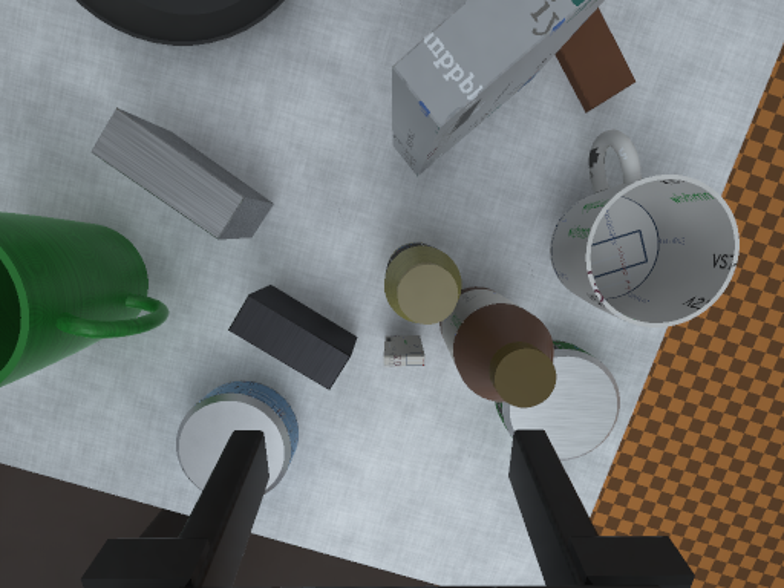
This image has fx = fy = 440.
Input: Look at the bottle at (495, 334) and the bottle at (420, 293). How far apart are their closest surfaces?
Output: 11 mm
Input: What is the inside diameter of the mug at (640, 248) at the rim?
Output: 85 mm
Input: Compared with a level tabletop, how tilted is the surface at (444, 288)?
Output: 0 deg
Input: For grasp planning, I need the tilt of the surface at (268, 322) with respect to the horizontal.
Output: 0 deg
